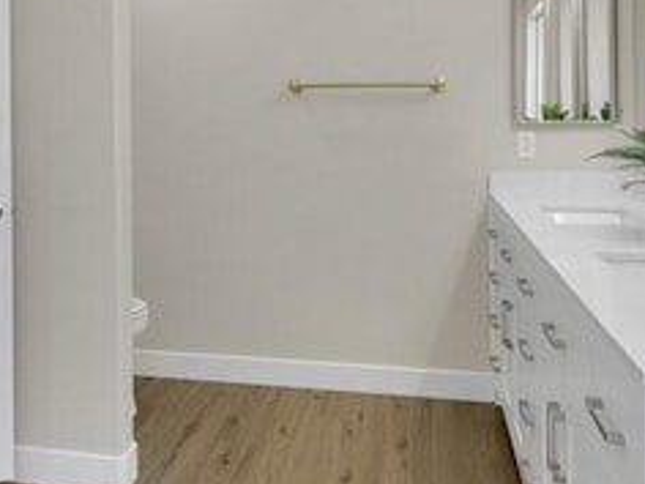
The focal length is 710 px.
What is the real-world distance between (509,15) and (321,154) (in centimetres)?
99

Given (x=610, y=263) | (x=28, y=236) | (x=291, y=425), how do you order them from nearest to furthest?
(x=610, y=263)
(x=28, y=236)
(x=291, y=425)

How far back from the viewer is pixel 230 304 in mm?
3307

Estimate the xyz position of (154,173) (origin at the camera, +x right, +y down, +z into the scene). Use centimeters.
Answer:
(-80, -33, 326)

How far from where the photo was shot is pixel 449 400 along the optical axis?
3.21 m

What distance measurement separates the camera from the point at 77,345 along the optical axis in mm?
2335

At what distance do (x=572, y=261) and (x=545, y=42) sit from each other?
1.53 metres

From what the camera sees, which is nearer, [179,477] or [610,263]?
[610,263]

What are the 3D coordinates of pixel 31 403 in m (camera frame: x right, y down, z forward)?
(-0.97, 0.51, 2.38)

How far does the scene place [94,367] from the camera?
7.66 ft

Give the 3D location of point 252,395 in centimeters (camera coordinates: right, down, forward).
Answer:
(-32, 63, 323)

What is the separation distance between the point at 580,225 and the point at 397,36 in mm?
1219

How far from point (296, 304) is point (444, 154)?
929mm

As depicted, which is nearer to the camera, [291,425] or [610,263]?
[610,263]

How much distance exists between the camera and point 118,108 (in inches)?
87.4

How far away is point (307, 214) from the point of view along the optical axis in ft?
10.5

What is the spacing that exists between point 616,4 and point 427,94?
82 cm

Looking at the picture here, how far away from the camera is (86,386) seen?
2.35 m

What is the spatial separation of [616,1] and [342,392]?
1986 millimetres

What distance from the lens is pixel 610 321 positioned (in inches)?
49.1

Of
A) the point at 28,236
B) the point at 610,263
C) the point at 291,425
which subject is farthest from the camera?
the point at 291,425

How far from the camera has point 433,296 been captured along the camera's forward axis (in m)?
3.18
